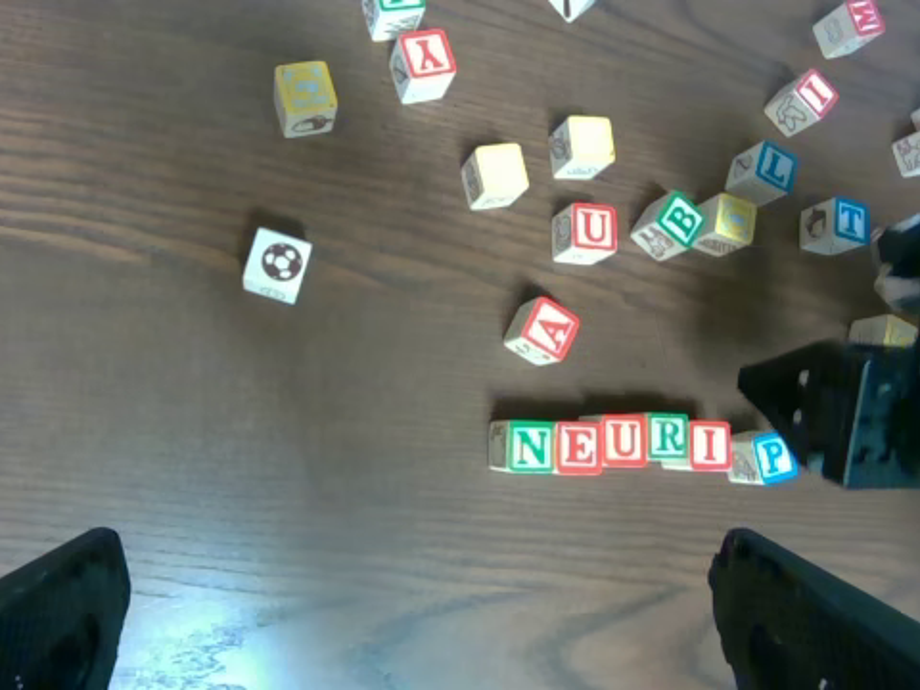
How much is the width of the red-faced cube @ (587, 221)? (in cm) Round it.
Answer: Around 4cm, I'd say.
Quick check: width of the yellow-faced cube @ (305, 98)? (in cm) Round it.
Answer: Close to 3cm.
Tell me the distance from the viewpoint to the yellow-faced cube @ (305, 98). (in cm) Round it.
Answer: I'd estimate 35cm.
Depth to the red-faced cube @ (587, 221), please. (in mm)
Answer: I'd say 388mm.
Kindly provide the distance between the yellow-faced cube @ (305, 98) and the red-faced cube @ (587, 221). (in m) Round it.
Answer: The distance is about 0.18m.
